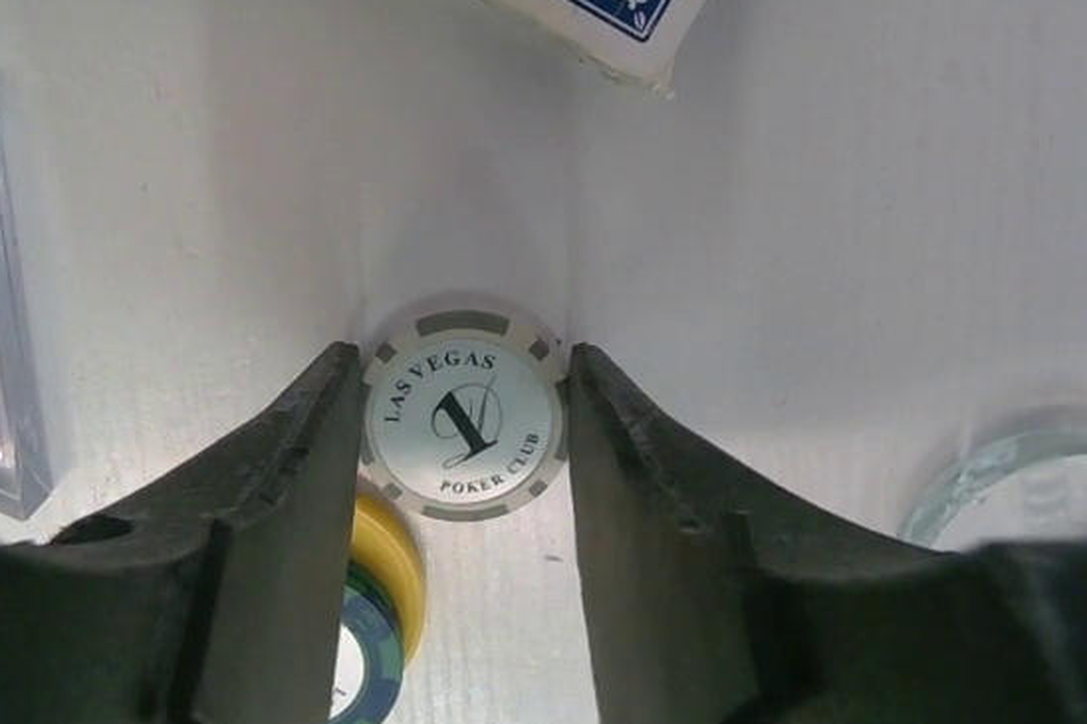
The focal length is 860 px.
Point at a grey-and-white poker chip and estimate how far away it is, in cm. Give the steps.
Location: (465, 415)
Edges: (464, 310), (464, 520)
Apparent size = 520 - 310 = 210 px
True size ≈ 3.6 cm
Depth = focal length × true size / apparent size = 860 × 3.6 / 210 = 14.7 cm
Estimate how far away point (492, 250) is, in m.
0.15
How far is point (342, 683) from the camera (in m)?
0.15
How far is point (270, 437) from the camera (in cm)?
9.9
